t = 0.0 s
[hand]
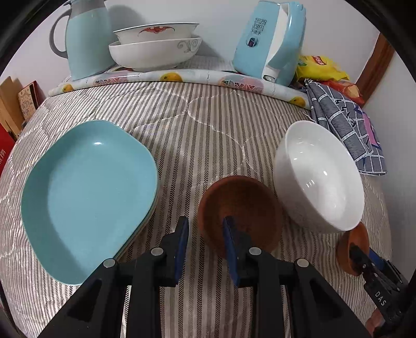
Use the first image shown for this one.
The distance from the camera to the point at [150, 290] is 2 inches.
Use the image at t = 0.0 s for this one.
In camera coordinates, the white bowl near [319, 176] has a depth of 6 inches.
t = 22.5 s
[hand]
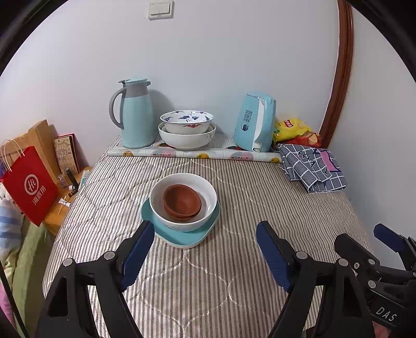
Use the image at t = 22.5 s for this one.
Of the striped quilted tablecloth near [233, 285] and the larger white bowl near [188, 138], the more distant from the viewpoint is the larger white bowl.
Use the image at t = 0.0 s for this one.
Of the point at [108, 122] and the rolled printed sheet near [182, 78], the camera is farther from the rolled printed sheet near [182, 78].
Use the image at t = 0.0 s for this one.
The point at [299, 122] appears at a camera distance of 5 inches.
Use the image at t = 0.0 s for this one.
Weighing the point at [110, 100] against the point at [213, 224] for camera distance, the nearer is the point at [213, 224].
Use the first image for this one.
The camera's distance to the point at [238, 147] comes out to 7 inches.
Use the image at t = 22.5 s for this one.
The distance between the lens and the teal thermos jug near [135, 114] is 18 inches.
